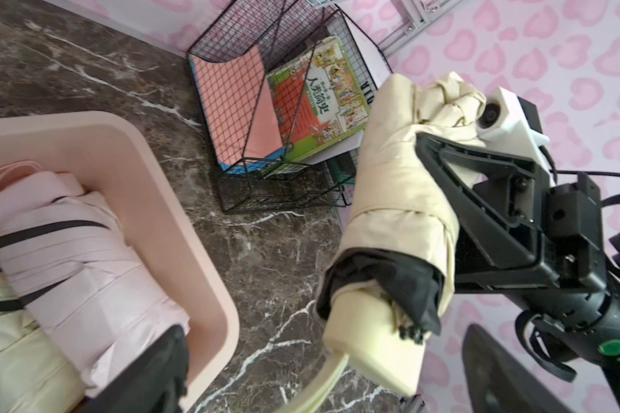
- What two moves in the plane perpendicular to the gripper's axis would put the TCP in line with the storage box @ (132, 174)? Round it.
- 16 cm to the left, then 4 cm down.
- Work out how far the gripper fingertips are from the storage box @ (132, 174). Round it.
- 24 cm.
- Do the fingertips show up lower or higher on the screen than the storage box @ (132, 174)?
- Lower.
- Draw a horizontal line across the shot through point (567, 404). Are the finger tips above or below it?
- Above.
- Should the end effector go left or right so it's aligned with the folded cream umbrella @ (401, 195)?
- Right.
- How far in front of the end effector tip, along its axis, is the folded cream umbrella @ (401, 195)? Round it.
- 7 cm.
